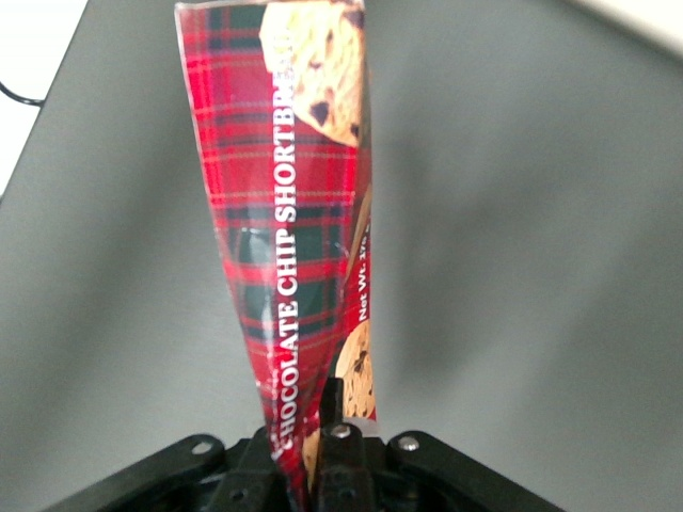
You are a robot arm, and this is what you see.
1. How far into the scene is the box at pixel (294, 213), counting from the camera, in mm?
95 mm
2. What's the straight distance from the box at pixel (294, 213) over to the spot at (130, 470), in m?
0.074 m
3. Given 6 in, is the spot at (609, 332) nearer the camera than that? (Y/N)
N
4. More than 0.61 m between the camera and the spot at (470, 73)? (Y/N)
N
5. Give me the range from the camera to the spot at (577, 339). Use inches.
13.0 in
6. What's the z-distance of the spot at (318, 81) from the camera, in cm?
8.9 cm
